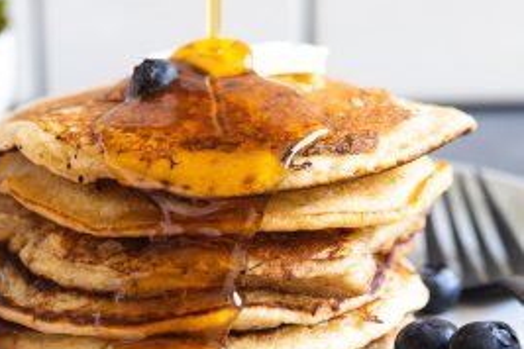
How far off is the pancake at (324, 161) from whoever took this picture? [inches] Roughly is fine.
17
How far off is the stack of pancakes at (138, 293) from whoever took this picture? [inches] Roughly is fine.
18
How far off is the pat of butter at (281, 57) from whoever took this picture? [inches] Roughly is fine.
19
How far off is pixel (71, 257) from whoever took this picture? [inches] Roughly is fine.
18
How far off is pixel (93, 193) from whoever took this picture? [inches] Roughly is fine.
18
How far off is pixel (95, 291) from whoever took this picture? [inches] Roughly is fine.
18
